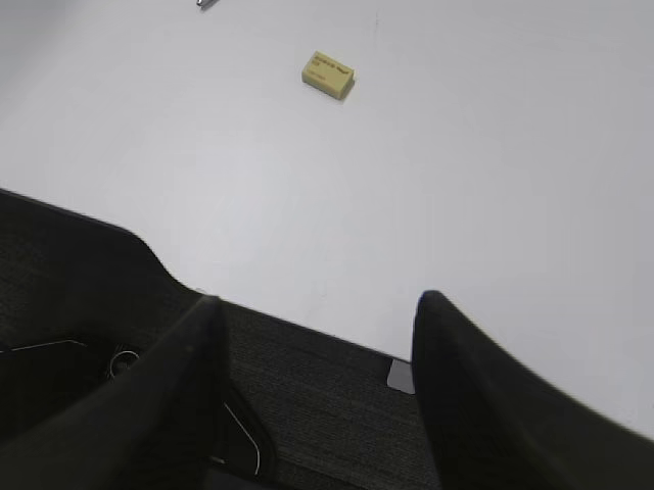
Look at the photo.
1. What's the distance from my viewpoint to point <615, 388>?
roughly 30.9 centimetres
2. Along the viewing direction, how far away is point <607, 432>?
roughly 6.8 centimetres
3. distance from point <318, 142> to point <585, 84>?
roughly 20.2 centimetres
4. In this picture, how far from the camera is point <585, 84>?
roughly 37.2 centimetres
